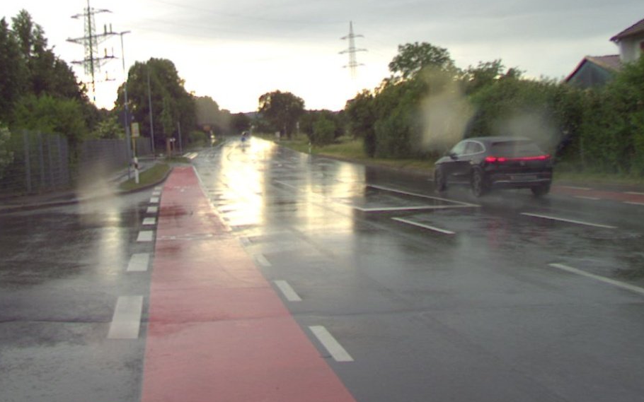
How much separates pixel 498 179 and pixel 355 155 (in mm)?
38994

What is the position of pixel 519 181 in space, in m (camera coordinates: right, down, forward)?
(4.56, -0.48, 18.22)

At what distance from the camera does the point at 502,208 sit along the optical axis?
18.2 meters

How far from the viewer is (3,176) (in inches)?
882

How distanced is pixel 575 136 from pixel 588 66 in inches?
730

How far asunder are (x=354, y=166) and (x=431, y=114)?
10.6 m

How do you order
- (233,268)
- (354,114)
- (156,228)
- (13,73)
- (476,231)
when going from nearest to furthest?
(233,268), (476,231), (156,228), (13,73), (354,114)

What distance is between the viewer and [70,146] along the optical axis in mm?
29821

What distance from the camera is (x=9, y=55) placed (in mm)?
24709

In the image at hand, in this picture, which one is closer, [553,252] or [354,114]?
[553,252]

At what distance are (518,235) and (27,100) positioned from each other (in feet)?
74.9

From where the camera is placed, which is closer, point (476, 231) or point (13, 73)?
point (476, 231)

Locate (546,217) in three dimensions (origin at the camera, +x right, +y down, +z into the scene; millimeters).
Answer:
(4241, 275, 15018)

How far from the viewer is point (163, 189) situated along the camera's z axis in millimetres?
28371

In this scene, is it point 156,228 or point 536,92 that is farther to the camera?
point 536,92

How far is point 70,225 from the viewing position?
2975 cm

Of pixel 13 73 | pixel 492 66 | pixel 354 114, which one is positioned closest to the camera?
pixel 13 73

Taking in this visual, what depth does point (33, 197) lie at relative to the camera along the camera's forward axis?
73.3ft

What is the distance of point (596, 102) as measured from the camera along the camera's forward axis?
85.1 feet

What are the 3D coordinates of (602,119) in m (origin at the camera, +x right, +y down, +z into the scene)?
(9.06, -2.70, 25.78)

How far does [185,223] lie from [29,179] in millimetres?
9661

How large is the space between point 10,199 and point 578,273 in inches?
686

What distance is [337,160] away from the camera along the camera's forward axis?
56102mm
